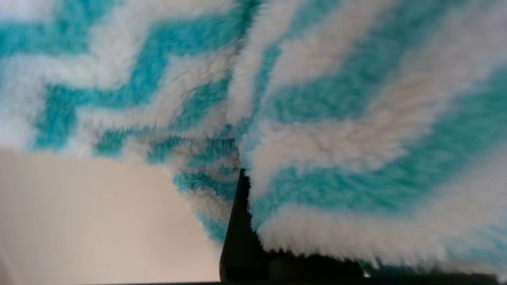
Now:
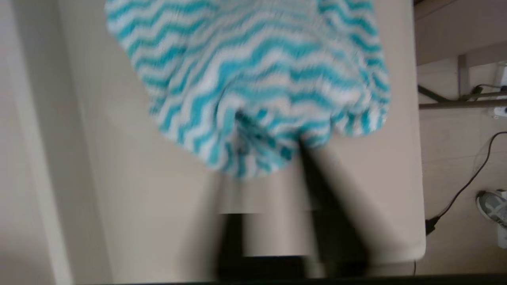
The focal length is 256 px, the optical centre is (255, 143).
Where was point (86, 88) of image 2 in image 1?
out of view
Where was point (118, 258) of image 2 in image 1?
out of view
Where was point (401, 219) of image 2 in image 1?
out of view
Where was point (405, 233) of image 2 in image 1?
out of view
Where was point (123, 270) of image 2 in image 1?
out of view
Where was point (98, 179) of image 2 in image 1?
out of view
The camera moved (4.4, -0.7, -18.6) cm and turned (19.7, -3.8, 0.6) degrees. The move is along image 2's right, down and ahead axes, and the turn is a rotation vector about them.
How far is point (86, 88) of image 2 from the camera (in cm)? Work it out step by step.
Match in image 1: out of view, so can't triangulate
Estimated depth ≈ 26.6 cm
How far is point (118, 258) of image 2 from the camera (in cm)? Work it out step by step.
Match in image 1: out of view, so can't triangulate
Estimated depth ≈ 29.9 cm
